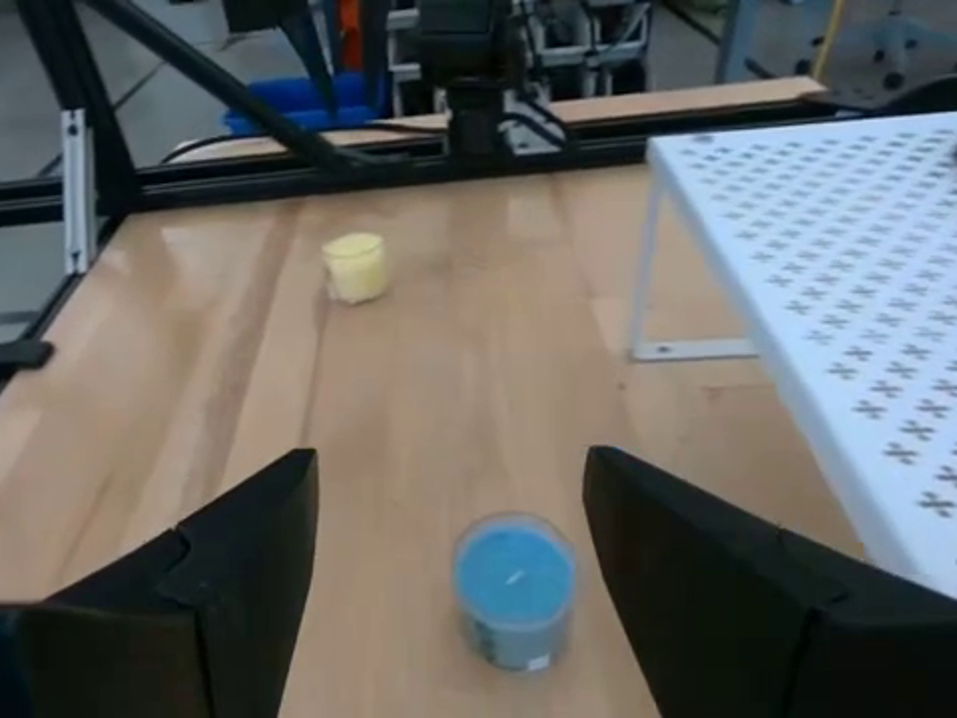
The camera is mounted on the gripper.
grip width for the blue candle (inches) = 2
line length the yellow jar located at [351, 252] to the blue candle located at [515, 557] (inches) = 11
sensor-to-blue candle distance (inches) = 11
